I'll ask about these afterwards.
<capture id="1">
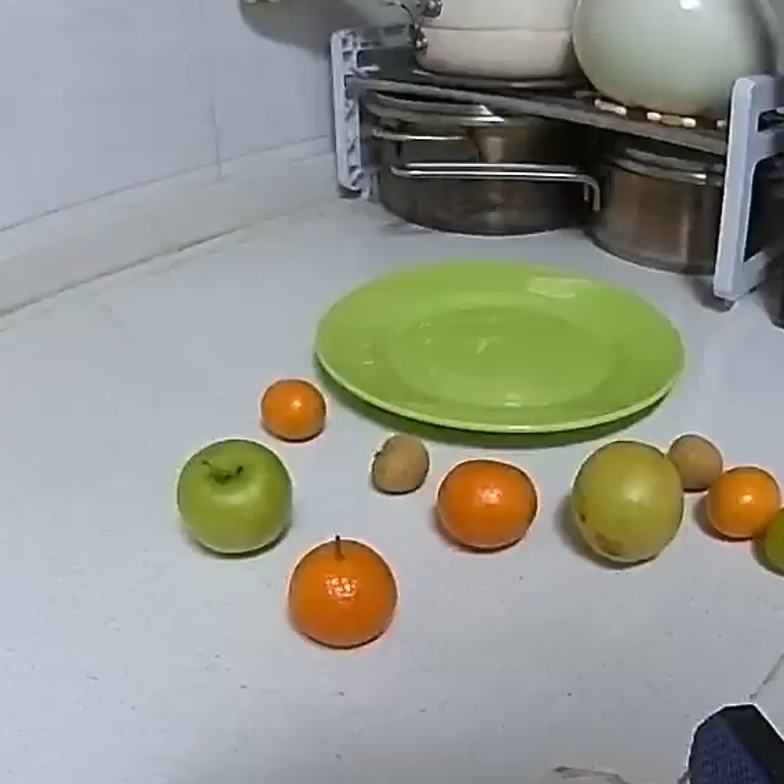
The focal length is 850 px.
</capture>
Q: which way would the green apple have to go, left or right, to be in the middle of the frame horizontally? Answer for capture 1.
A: right
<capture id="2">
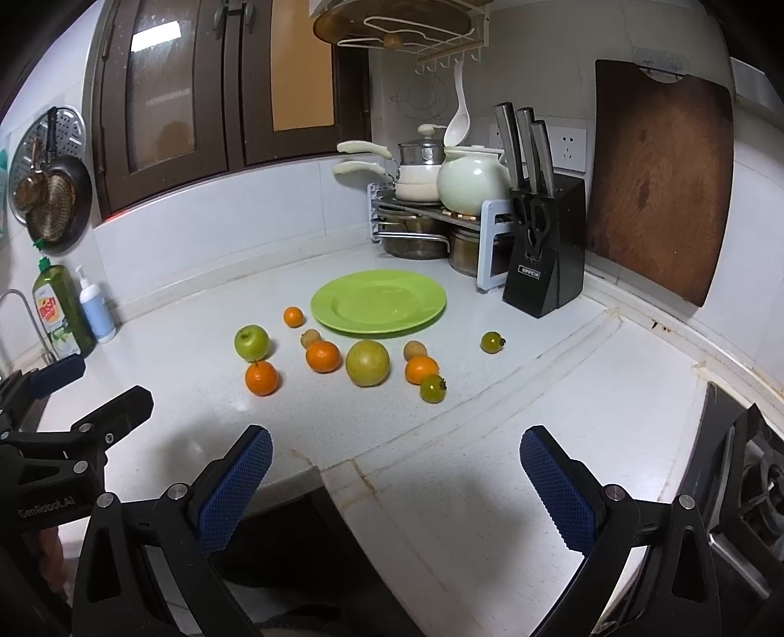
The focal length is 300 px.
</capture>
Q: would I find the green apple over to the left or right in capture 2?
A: left
